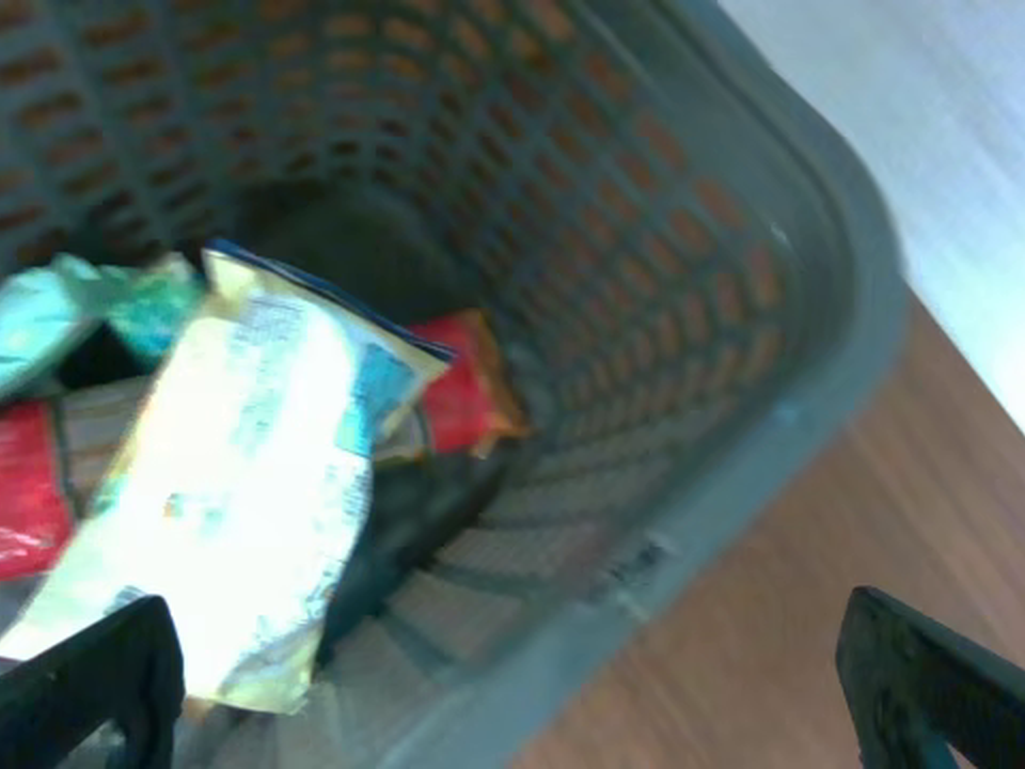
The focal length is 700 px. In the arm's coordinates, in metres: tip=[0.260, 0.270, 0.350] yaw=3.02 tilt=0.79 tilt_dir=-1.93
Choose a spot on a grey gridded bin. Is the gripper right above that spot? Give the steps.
Grey gridded bin: pixel (648, 199)
Spot straight below the gripper: (386, 611)
Offset right in the image ~ 0.095 m
Offset up in the image ~ 0.175 m
Image right, in the arm's axes = (cos(yaw), sin(yaw)) = (cos(3.02), sin(3.02)) = (-0.993, 0.121)
Image up, in the arm's axes = (-sin(yaw), cos(yaw)) = (-0.121, -0.993)
Move = offset right * image right + offset up * image up = 0.095 * (-0.993, 0.121) + 0.175 * (-0.121, -0.993) = (-0.116, -0.162) m
Goal = tip + move = (0.260, 0.270) + (-0.116, -0.162) = (0.144, 0.108) m
Distance to move = sqrt((-0.116)**2 + (-0.162)**2) = 0.199 m
Lined up (within 0.02 m)? 0.199 >= 0.02, so no
